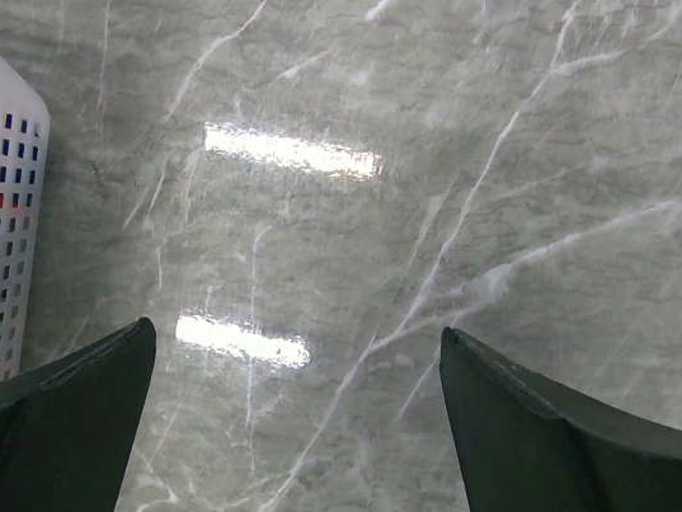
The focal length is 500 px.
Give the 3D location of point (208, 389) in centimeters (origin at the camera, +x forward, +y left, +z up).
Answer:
(24.1, 6.6, -6.6)

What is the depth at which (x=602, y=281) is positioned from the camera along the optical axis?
22.7 cm

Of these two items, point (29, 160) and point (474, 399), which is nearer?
point (474, 399)

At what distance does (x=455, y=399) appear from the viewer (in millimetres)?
136

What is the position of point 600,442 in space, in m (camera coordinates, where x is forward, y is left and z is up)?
(0.068, -0.035, -0.026)

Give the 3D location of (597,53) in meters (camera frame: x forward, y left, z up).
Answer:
(0.221, -0.110, 0.086)

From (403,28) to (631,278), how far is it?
0.151 metres

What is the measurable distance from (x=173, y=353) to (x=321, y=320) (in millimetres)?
76

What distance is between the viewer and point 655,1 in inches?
8.60

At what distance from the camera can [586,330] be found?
0.229 meters

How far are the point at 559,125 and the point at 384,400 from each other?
0.483 feet

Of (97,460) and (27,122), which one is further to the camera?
(27,122)

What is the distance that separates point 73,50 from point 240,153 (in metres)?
0.096

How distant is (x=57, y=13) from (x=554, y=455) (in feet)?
0.893

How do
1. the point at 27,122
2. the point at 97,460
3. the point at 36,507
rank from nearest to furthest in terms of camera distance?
the point at 36,507, the point at 97,460, the point at 27,122

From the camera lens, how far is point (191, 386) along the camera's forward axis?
24.2cm

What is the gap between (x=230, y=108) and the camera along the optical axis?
231 millimetres

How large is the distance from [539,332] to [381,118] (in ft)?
0.396

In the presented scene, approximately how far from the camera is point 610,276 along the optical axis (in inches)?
8.92

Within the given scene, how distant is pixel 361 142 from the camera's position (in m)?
0.229

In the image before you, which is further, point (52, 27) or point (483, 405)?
point (52, 27)

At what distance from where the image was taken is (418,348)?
0.767ft

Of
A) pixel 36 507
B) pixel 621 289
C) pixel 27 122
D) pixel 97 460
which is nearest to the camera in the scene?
pixel 36 507
